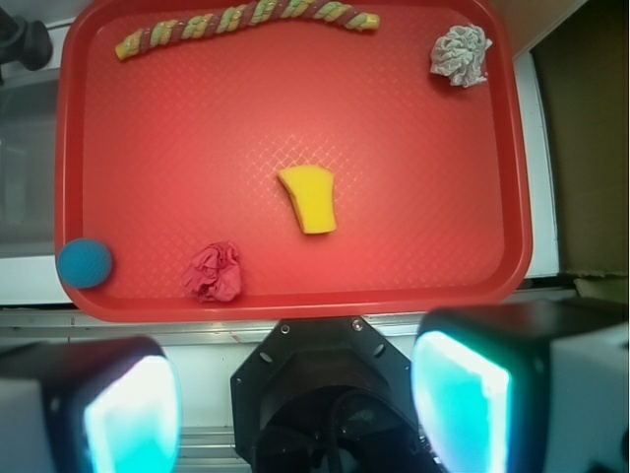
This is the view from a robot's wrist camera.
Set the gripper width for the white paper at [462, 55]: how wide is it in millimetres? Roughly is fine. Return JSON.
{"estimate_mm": 45}
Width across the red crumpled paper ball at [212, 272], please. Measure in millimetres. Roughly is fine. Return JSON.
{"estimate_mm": 46}
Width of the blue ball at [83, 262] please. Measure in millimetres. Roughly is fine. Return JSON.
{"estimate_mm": 41}
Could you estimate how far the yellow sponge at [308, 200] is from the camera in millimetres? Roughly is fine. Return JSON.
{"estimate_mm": 272}
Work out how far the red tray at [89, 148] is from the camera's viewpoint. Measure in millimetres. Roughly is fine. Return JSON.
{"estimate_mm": 284}
